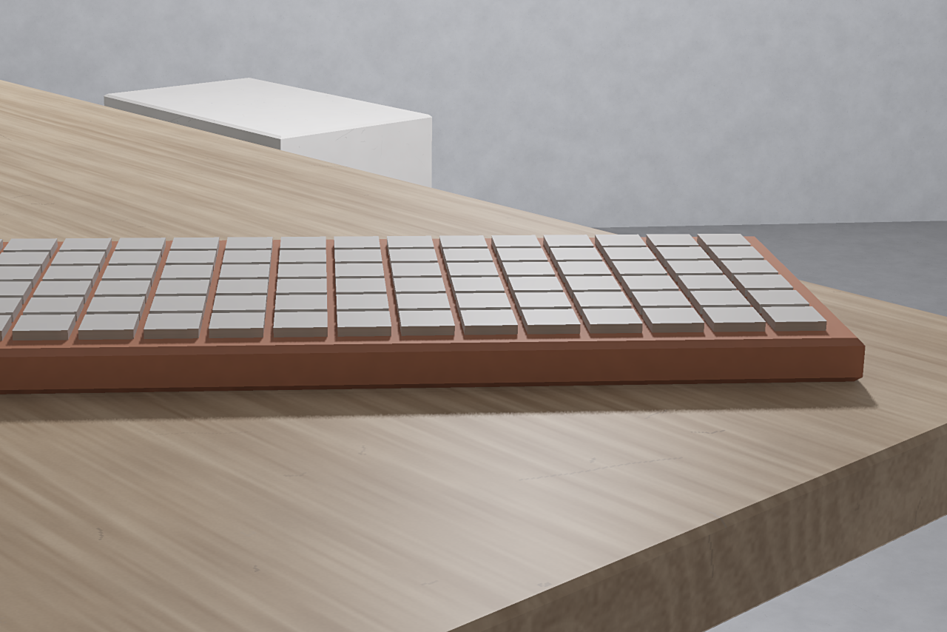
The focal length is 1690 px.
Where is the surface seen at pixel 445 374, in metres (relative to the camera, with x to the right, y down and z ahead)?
(-0.008, 0.017, 0.501)

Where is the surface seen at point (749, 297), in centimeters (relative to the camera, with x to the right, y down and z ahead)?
(8.9, -0.6, 54.6)

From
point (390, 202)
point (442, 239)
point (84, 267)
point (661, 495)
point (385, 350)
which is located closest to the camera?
point (661, 495)

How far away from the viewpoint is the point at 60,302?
1.719ft

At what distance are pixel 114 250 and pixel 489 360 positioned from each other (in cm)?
16.7

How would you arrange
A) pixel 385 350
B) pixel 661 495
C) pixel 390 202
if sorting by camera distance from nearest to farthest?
1. pixel 661 495
2. pixel 385 350
3. pixel 390 202

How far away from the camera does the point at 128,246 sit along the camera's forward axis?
0.59 meters

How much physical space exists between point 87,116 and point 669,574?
2.012 feet

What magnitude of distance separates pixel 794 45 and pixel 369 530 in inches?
144.57

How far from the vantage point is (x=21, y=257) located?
1.884ft

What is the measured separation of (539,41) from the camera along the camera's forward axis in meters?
3.84

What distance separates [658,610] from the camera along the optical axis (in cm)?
40.2

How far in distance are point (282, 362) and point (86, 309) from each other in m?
0.07

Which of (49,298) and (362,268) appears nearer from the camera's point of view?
(49,298)

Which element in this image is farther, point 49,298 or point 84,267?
point 84,267

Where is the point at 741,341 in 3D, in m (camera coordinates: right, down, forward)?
(0.080, 0.008, 0.507)

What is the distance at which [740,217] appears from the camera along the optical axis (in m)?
4.03

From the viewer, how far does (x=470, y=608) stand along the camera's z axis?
0.36m

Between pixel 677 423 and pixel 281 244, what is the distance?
0.597 feet

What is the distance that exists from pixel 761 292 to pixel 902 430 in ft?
0.28

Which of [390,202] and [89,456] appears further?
[390,202]

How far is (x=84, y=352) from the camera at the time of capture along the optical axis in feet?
1.61

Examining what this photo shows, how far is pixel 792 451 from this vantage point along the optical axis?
45.8 centimetres
